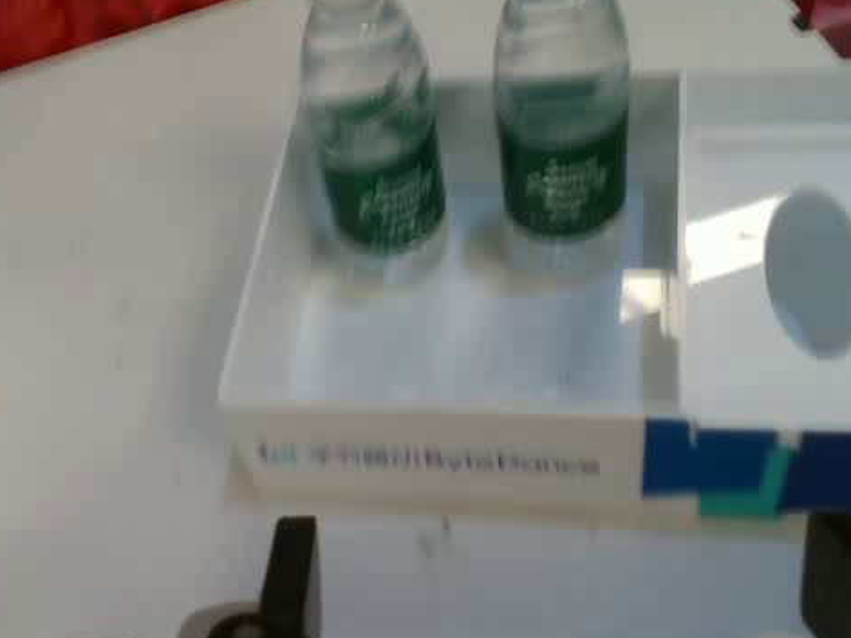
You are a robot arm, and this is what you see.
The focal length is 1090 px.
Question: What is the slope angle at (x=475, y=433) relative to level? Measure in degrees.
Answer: 89

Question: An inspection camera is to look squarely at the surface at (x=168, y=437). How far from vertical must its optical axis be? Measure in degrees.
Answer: 0

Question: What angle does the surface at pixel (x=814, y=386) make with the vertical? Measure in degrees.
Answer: 87

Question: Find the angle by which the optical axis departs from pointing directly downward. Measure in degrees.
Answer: 38

